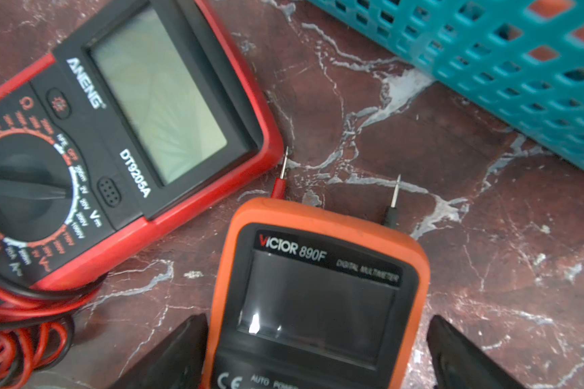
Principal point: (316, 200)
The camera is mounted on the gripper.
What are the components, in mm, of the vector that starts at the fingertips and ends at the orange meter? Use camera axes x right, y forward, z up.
(3, -11, 22)
